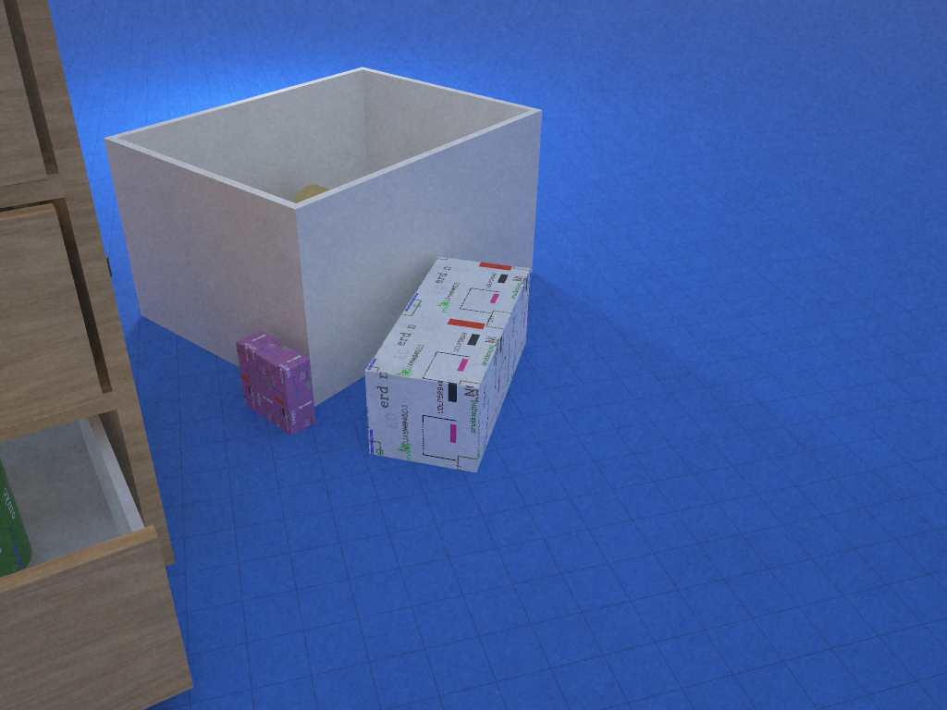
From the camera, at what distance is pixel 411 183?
90.5 centimetres

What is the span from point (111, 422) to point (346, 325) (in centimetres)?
26.8

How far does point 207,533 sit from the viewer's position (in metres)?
0.746

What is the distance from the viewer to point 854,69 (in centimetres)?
212.9

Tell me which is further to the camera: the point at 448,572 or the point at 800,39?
the point at 800,39

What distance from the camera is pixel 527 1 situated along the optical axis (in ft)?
9.109

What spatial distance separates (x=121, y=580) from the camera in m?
0.523

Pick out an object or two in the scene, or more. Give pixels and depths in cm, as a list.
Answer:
- box (276,382): 83.9 cm

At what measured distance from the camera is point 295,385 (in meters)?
0.840

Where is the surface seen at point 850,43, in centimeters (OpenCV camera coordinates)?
(102.2, -84.4, 236.4)

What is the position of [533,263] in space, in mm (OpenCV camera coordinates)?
(82, -125, 1196)

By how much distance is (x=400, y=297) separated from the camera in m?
0.959

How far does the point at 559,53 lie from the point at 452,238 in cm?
138.6

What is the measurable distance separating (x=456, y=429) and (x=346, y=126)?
58.6 centimetres

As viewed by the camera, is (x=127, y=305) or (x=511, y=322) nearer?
(x=511, y=322)

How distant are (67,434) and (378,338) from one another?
0.322 meters

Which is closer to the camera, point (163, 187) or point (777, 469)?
point (777, 469)

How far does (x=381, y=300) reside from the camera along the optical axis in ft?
3.063
